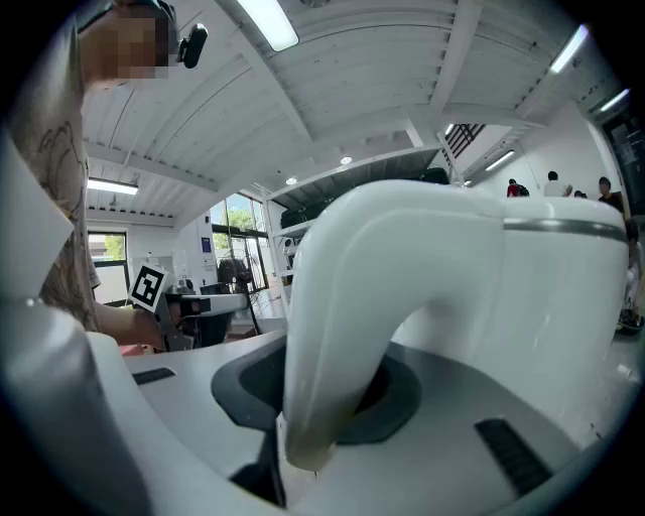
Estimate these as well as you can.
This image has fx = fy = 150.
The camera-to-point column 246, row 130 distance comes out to 1.55m.
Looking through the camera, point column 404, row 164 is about 1.43m away.
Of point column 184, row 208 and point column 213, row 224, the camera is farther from point column 213, row 224.
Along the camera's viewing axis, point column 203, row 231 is 3.82m out.
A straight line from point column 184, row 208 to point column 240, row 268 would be 2.56m long.
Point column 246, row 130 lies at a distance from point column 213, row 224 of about 3.83m.
